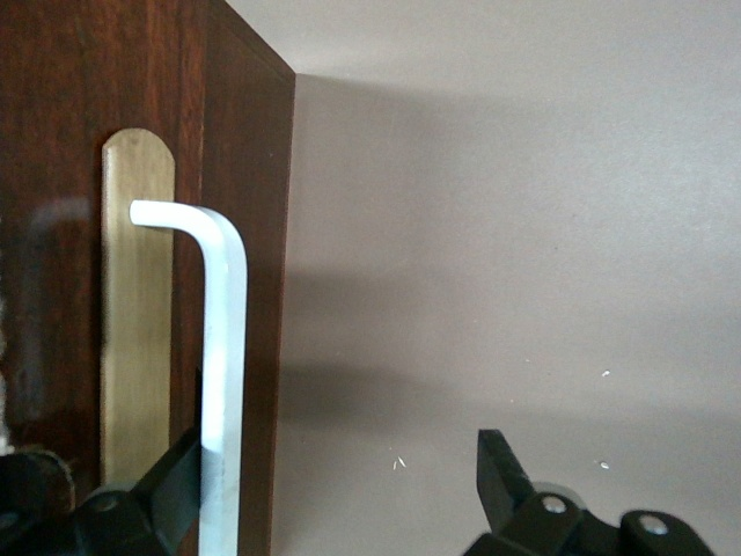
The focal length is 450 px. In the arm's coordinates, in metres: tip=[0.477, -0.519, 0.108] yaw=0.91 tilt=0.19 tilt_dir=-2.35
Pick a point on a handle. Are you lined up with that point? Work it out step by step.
Handle: pixel (217, 236)
Going straight down, the gripper lands at: (393, 370)
Error right in the image ≈ -0.029 m
Error up in the image ≈ 0.079 m
Image right, in the arm's axes = (cos(yaw), sin(yaw)) = (cos(0.91), sin(0.91)) = (0.614, 0.790)
Image up, in the arm's axes = (-sin(yaw), cos(yaw)) = (-0.790, 0.614)
Move = error right × image right + error up × image up = -0.029 × (0.614, 0.790) + 0.079 × (-0.790, 0.614) = (-0.080, 0.026) m
Target = tip + move = (0.477, -0.519) + (-0.080, 0.026) = (0.397, -0.493) m
Length of the move = √((-0.080)² + 0.026²) = 0.084 m
Lined up (within 0.02 m)? 0.084 ≥ 0.02, so no
